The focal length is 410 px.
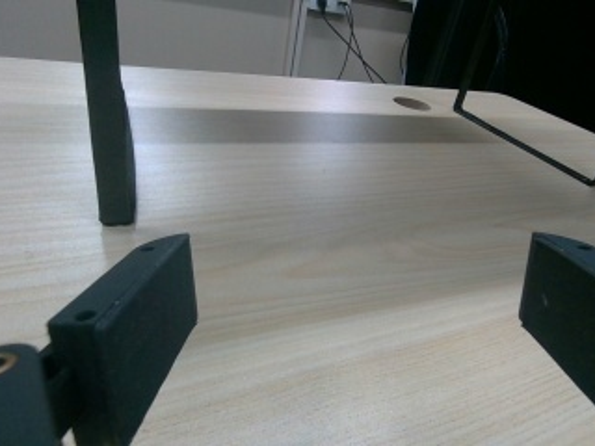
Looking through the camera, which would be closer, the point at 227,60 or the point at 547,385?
the point at 547,385

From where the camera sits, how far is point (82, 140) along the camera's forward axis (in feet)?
1.035

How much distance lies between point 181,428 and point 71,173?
0.653 ft

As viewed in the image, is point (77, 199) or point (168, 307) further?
point (77, 199)

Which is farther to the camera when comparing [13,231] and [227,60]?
[227,60]

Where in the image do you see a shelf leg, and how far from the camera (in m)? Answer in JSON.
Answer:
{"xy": [108, 121], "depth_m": 0.199}

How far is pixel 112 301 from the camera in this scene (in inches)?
2.54

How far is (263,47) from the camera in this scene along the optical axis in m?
1.527

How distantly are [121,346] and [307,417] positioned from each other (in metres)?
0.103

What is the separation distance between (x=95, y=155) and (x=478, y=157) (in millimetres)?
373

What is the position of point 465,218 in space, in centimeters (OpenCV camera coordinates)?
(12.9, -0.4, 30.1)

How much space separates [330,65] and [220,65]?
1.514ft

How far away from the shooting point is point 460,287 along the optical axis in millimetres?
226

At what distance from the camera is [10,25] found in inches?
48.71

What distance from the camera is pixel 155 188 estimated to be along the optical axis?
0.887ft

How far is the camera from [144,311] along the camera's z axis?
7.0 cm

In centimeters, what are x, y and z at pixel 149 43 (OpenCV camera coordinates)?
(-49.0, -59.9, 138.2)

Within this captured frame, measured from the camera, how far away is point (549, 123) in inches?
24.73
